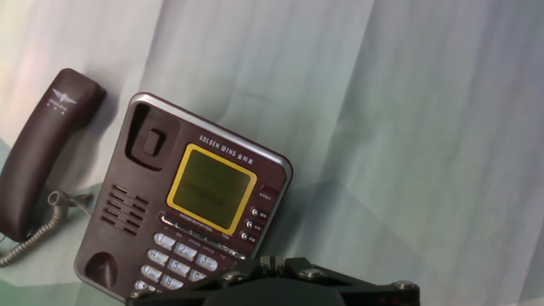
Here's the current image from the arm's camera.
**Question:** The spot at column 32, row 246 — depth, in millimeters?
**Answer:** 462 mm, roughly.

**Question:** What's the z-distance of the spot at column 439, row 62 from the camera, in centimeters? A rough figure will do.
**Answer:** Estimated at 42 cm.

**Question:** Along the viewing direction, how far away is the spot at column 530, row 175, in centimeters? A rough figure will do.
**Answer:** I'd estimate 41 cm.

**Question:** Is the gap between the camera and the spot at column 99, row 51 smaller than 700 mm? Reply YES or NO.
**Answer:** YES

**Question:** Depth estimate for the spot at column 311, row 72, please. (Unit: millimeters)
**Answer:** Maybe 433 mm.

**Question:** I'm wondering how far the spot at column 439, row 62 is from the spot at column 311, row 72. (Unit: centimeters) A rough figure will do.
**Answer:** About 13 cm apart.

